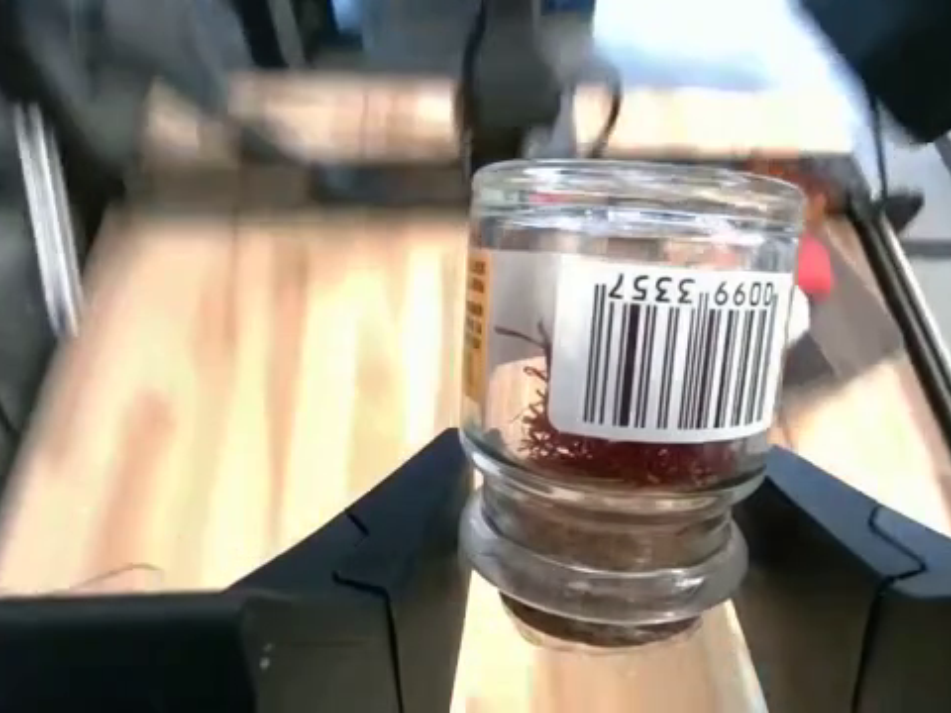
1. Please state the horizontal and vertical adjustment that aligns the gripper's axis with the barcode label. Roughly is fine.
Right 0.00 m, then up 0.03 m
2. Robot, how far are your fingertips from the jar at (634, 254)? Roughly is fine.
Approx. 0.05 m
